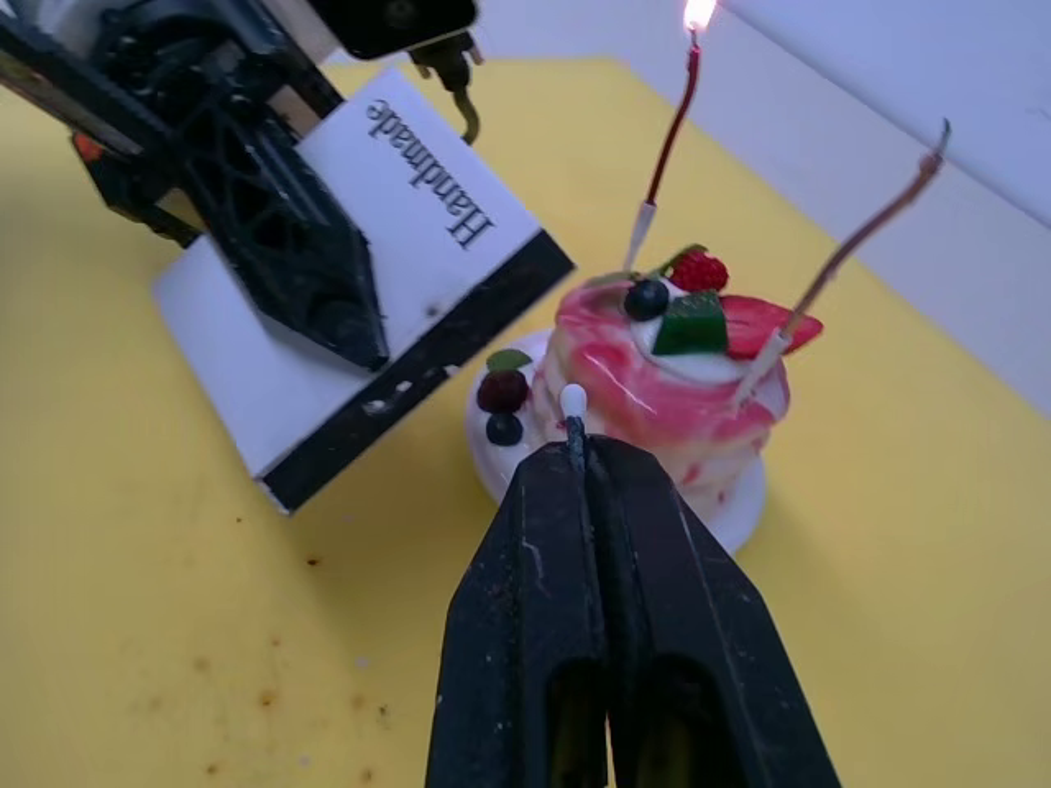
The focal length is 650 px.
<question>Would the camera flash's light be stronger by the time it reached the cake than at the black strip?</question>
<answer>No</answer>
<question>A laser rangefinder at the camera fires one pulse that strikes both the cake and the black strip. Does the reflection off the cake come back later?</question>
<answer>Yes</answer>
